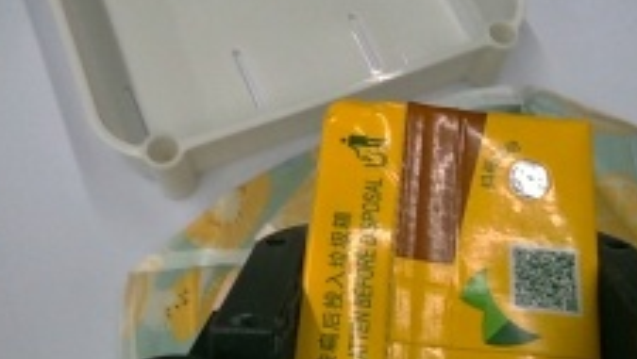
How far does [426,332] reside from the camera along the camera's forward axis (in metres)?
0.080

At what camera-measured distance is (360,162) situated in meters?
0.092

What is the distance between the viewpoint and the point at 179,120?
0.307 m

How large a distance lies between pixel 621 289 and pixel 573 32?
0.303m

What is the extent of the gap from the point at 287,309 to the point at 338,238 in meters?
0.015

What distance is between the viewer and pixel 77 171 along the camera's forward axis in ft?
0.978

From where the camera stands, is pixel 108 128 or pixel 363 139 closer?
pixel 363 139

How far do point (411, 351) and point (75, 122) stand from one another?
0.876 ft

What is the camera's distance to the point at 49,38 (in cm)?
32.8

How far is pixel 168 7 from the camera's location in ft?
1.106

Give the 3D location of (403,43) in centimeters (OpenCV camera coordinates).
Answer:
(4.6, -7.1, 32.8)

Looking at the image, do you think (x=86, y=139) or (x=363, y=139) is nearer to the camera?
(x=363, y=139)

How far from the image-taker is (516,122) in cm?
9.2

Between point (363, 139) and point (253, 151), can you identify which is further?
point (253, 151)

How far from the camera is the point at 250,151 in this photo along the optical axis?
0.289 meters

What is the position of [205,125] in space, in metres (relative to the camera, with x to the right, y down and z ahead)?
(-0.054, -0.025, 0.306)

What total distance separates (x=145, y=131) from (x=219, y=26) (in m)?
0.070
